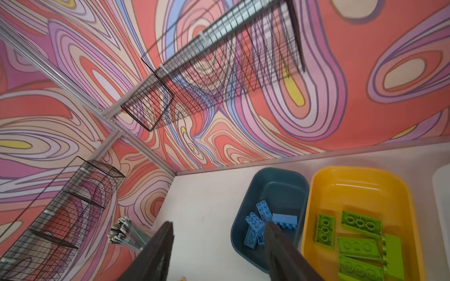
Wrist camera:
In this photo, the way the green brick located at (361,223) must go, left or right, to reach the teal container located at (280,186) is left.
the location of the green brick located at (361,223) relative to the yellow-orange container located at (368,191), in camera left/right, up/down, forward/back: 4.9 cm left, 5.4 cm down and 3.6 cm back
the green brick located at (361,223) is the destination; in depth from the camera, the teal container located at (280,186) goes closer
